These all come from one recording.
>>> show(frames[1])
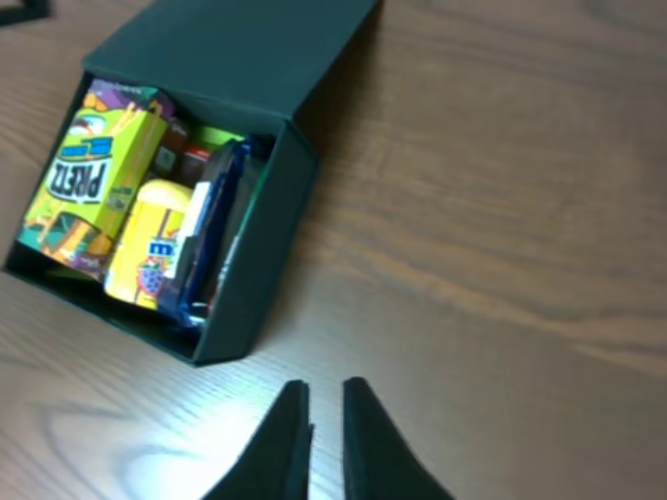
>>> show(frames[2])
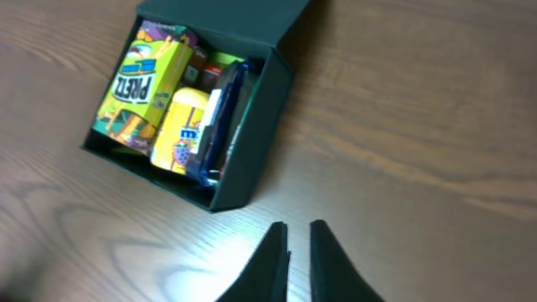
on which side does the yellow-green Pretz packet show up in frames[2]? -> left
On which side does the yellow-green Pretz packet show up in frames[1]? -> left
